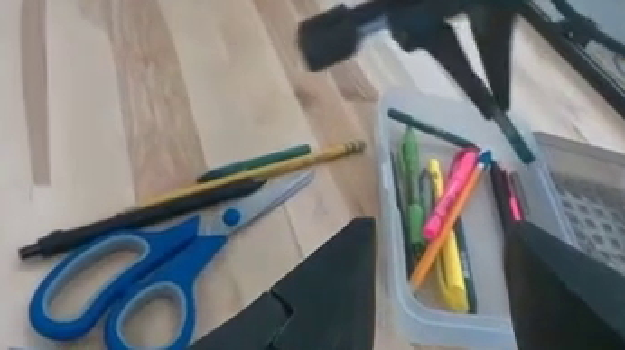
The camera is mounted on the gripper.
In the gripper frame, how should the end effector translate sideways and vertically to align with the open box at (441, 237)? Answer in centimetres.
right 2.5; down 13.8
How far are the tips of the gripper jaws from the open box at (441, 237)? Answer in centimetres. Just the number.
27.9
